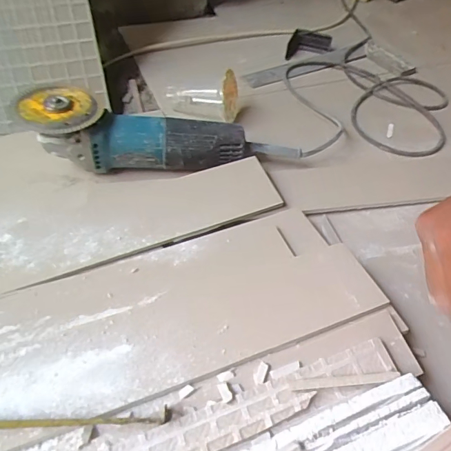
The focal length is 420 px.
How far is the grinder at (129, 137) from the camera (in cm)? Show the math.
Opposite edges: (15, 104), (245, 156)
Physical span ≈ 28.8 cm
Span in pixels = sqrt((245 - 15)^2 + (156 - 104)^2) = 236 px
Distance = focal length * physical span / span in pixels = 420 * 28.8 / 236 = 51.3 cm
